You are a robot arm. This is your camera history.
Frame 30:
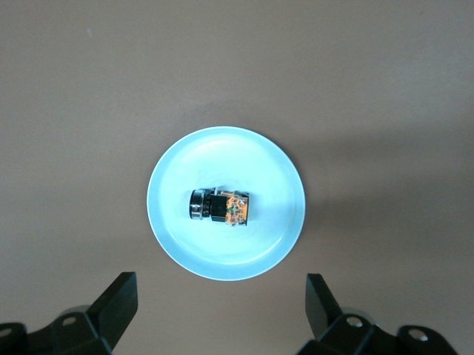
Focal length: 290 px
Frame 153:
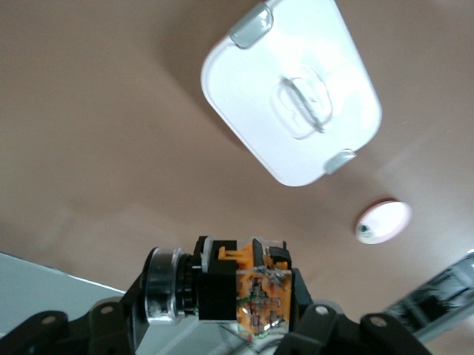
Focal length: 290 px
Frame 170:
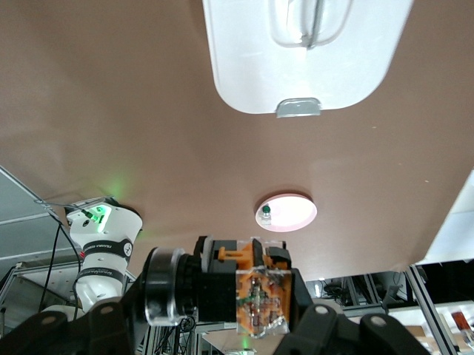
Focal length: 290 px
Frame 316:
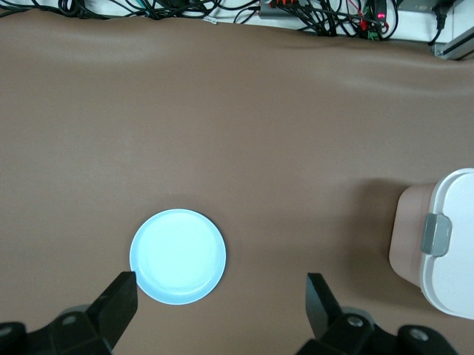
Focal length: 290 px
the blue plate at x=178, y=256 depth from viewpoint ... 571 mm
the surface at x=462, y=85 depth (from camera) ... 628 mm
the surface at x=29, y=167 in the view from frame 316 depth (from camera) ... 564 mm
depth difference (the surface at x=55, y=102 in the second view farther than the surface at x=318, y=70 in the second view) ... 84 mm
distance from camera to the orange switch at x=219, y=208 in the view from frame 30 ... 323 mm
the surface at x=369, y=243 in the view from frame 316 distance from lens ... 601 mm
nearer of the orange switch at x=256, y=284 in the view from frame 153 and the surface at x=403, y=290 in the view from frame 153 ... The orange switch at x=256, y=284 in the view from frame 153
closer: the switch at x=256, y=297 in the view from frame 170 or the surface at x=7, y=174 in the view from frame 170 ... The switch at x=256, y=297 in the view from frame 170
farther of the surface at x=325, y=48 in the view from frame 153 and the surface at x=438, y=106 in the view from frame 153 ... The surface at x=438, y=106 in the view from frame 153
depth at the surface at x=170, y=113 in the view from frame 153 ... 610 mm
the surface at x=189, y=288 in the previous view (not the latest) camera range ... 121 mm
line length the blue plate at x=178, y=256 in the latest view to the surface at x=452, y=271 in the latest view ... 472 mm
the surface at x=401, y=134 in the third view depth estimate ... 670 mm
